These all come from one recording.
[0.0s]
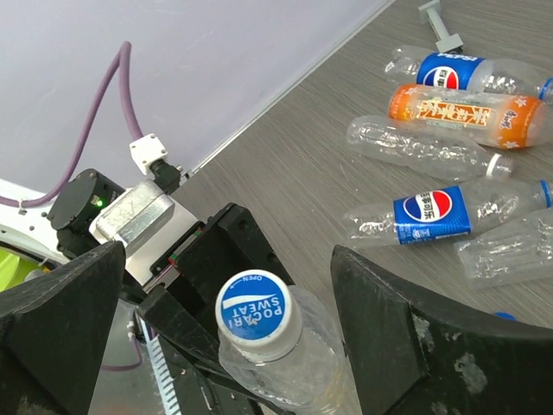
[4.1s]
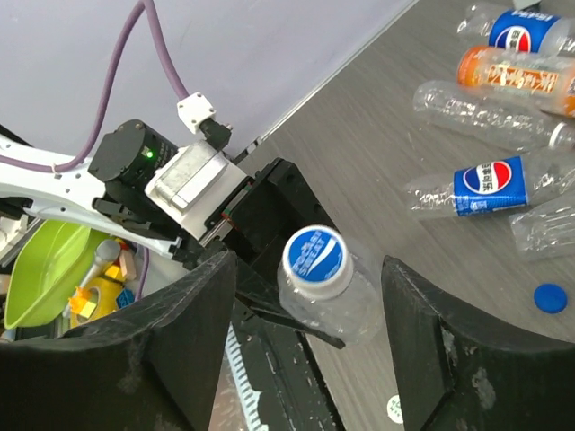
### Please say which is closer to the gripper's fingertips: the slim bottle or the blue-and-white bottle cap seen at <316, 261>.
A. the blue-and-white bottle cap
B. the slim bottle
A.

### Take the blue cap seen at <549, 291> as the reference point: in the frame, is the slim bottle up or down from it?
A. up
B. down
A.

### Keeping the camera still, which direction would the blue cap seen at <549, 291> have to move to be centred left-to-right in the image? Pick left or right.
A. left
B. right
A.

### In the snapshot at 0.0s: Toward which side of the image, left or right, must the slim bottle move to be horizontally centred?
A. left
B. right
A.

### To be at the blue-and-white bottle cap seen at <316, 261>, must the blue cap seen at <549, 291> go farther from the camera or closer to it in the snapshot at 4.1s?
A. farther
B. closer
B.

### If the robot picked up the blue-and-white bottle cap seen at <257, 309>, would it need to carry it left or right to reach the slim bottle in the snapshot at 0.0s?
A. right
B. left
A.

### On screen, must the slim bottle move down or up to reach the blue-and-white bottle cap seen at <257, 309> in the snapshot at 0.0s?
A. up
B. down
B.

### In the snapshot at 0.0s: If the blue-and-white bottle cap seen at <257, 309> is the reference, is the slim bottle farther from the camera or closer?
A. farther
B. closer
A.

